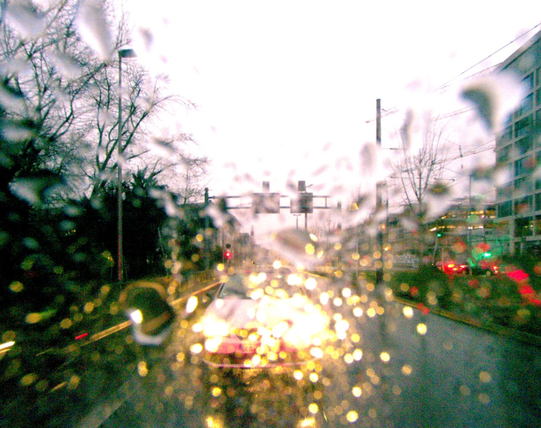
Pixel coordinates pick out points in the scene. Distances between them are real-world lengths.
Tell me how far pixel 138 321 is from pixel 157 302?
3.87m

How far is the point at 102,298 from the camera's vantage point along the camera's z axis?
880 centimetres

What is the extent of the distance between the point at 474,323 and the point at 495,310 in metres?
2.99

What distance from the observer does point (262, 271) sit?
66.8 ft

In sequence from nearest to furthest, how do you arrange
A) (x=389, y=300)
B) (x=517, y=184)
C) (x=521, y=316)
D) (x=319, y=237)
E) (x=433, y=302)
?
(x=521, y=316)
(x=433, y=302)
(x=389, y=300)
(x=319, y=237)
(x=517, y=184)

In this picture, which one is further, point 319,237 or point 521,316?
point 319,237

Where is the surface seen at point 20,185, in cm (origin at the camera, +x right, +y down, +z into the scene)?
(-721, -78, 977)

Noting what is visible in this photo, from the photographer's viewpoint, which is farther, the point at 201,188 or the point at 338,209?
the point at 201,188

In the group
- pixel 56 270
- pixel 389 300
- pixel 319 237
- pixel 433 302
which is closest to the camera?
pixel 433 302

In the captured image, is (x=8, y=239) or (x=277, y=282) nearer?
(x=277, y=282)

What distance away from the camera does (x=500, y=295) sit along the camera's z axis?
490 inches

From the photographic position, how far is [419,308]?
9581 mm

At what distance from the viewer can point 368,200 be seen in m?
23.0

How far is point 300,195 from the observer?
93.9ft

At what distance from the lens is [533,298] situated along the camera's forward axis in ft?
38.1

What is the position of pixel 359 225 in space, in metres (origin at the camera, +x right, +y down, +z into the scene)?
(6.06, 0.84, 23.00)

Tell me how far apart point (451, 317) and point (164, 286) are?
1094 cm

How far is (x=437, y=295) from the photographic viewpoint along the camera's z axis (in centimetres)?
1305

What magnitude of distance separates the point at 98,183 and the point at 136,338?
942 inches

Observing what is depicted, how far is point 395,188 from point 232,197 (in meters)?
16.9

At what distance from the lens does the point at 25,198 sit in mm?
9127

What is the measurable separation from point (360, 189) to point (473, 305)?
1382 cm

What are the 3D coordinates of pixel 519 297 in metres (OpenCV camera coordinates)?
(9.06, 3.06, 11.86)
